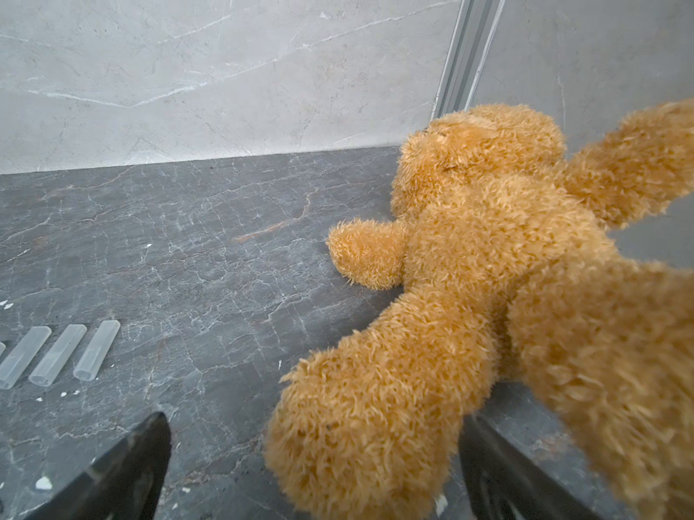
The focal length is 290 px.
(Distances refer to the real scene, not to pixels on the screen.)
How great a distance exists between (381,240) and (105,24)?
0.38 metres

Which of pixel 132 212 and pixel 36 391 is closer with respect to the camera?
pixel 36 391

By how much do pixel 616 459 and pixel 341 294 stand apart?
175 mm

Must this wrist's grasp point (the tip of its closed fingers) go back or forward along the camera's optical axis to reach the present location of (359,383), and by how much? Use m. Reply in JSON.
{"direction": "forward", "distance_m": 0.022}

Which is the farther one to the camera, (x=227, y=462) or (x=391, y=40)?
(x=391, y=40)

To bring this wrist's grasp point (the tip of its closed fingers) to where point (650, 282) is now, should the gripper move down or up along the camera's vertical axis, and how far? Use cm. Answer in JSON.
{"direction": "up", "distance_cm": 4.4}

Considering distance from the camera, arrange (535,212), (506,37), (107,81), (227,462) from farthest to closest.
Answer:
(506,37) → (107,81) → (535,212) → (227,462)

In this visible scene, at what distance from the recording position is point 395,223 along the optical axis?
0.817 feet

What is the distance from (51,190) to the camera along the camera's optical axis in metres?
0.31

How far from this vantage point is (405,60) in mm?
427

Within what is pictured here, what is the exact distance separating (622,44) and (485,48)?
0.17 m

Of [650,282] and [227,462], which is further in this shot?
[227,462]

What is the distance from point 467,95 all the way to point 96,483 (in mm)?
535

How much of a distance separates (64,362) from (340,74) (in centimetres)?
42.5

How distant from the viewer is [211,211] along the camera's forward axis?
0.30 m

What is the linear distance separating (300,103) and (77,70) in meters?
0.27

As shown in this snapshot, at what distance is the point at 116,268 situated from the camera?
0.782 ft

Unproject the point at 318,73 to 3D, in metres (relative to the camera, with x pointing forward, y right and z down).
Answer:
(0.400, -0.042, -0.241)

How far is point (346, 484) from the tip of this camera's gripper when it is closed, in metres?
0.03

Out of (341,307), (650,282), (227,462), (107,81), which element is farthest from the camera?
(107,81)

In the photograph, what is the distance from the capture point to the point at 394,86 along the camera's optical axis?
44.4 cm

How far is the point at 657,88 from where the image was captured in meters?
0.27

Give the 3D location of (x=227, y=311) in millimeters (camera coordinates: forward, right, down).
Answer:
(219, -94, 37)

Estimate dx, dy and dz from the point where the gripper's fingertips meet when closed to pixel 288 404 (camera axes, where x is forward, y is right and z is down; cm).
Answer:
(2.7, -1.6, 0.6)

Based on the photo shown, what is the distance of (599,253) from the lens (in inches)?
6.47

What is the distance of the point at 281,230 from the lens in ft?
0.96

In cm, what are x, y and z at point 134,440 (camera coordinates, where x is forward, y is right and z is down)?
(7.3, -5.8, 4.6)
